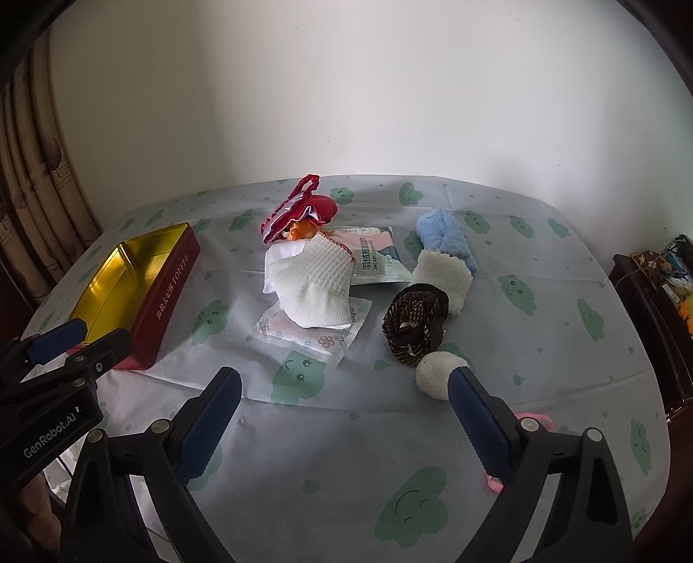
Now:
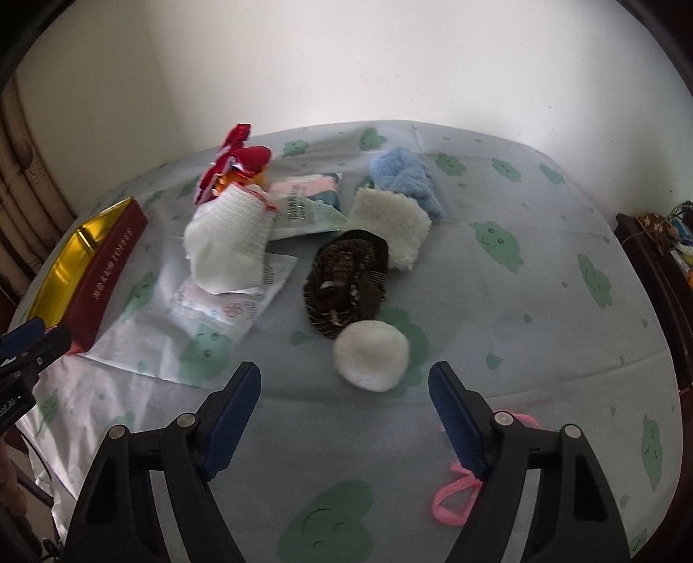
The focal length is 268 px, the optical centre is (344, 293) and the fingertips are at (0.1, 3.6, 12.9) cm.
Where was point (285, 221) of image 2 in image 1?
[360, 270]
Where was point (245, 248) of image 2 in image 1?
[339, 292]
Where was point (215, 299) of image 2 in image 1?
[305, 331]
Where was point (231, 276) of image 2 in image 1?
[329, 315]
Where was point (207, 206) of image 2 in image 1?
[281, 247]
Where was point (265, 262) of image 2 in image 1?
[349, 304]
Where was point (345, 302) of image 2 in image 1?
[418, 338]
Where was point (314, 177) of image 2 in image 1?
[372, 231]
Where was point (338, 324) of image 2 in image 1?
[412, 354]
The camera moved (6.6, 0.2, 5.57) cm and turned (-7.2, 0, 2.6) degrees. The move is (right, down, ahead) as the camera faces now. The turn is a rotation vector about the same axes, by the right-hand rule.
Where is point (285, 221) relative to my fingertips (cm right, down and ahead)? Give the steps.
Same point in image 1: (360, 270)
Lens distortion: small
Without the rotation = (360, 270) rotated by (7.2, 0, -2.6) degrees = (358, 235)
Shift in x = 358 - 285 = 73 px
Pixels from centre = 358 - 344 = 14 px
Depth = (focal length × move right - pixels from centre × move ahead) / shift = (268 × 6.6 - 14 × 5.57) / 73 = (1768.8 - 77.98) / 73 = 1690.82 / 73 = 23.2 cm
Right of the camera ≈ -5.4 cm
Down from the camera ≈ -6.5 cm
From the fingertips = (right, down, depth) - fingertips = (-5.4, -6.5, 23.2) - (0.1, 3.6, 12.9) = (-5.5, -10.1, 10.3) cm
Between the fingers? no
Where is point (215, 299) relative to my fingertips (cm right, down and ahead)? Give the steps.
Same point in image 1: (305, 331)
Lens distortion: too large to triangulate
Estimated depth ≈ 19.0 cm
Right of the camera ≈ -10.0 cm
Down from the camera ≈ 0.5 cm
From the fingertips = (right, down, depth) - fingertips = (-10.0, 0.5, 19.0) - (0.1, 3.6, 12.9) = (-10.1, -3.1, 6.1) cm
Between the fingers? no
